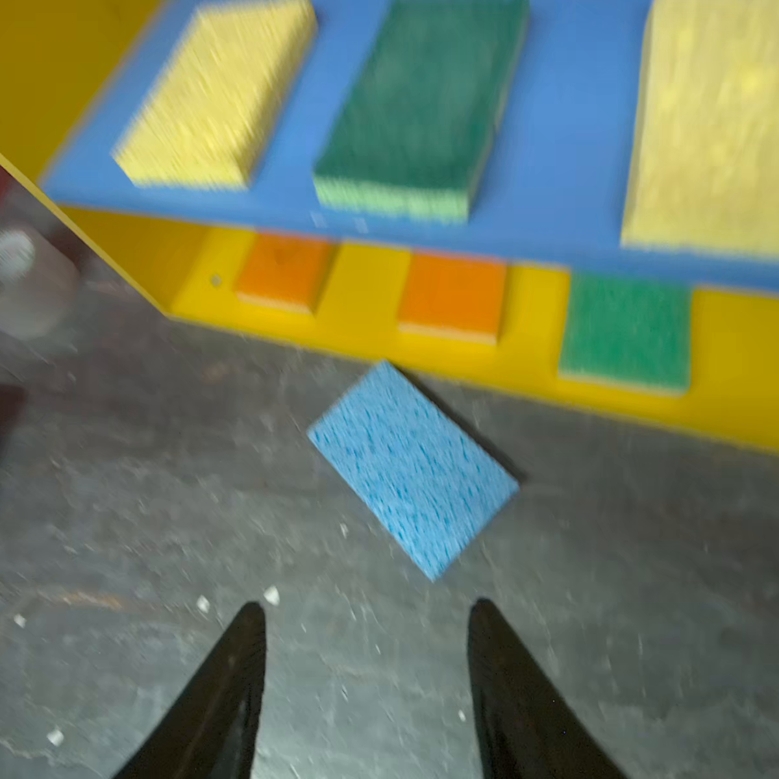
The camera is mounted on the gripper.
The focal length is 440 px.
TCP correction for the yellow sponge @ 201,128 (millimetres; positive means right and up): -80, 94
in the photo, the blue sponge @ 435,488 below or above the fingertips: above
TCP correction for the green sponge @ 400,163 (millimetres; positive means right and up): 19, 80
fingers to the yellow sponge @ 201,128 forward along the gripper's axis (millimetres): 198
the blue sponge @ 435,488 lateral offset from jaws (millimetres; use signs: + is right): 50
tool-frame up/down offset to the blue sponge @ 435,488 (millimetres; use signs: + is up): -94
